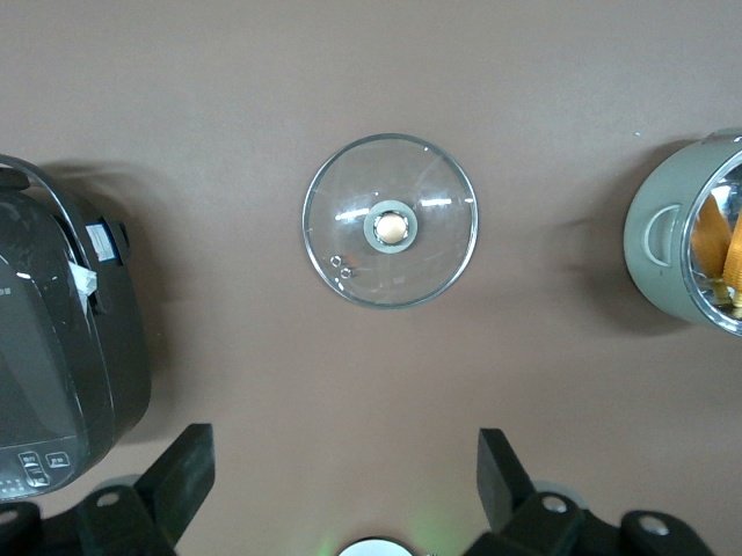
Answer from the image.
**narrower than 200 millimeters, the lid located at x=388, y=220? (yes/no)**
No

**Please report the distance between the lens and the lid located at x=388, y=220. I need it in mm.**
581 millimeters

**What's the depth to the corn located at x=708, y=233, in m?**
0.568 meters

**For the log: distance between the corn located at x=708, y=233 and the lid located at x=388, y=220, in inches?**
16.1 inches

